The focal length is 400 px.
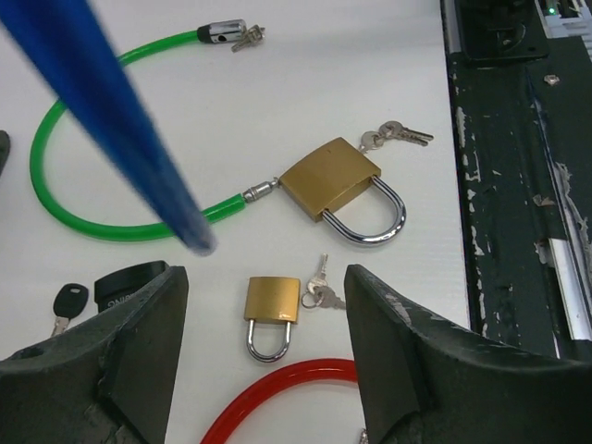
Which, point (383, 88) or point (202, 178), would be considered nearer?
point (202, 178)

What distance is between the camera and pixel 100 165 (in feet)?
1.29

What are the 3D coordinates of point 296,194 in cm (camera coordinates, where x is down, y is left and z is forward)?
(-2.2, 0.0, 31.9)

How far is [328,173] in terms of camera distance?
1.054 feet

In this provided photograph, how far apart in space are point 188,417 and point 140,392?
0.18 metres

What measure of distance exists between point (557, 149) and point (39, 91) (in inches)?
22.29

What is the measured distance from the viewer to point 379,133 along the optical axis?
14.01 inches

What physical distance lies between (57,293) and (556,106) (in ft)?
1.43

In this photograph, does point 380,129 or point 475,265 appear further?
point 380,129

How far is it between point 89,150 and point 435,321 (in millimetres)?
416

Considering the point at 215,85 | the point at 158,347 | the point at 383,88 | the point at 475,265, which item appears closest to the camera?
the point at 158,347

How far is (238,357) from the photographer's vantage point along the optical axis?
268mm

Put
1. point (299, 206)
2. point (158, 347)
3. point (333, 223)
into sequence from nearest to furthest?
point (158, 347) < point (333, 223) < point (299, 206)

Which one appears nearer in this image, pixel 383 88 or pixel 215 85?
pixel 383 88

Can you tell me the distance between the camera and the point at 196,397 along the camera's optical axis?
25.8 centimetres

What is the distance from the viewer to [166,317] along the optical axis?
0.369 ft

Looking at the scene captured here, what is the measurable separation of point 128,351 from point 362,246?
23.4 cm

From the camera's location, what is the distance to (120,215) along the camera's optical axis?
1.159ft

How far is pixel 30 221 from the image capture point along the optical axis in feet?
1.20

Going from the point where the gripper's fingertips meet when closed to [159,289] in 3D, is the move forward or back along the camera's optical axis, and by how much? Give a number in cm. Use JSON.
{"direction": "back", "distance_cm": 3.7}

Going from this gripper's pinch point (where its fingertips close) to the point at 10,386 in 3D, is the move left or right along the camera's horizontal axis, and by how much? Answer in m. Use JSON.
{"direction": "left", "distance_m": 0.023}

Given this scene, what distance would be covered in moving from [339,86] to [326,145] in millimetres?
96

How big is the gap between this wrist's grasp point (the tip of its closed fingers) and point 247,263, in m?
0.16

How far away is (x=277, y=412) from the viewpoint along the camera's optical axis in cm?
24.6

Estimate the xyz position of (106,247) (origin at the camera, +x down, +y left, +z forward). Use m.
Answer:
(0.022, 0.164, 0.336)

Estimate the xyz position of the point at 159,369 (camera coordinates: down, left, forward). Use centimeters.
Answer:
(4.0, 3.7, 10.7)

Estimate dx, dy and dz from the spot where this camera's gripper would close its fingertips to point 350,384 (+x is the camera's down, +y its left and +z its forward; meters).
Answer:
(0.082, -0.044, 0.101)
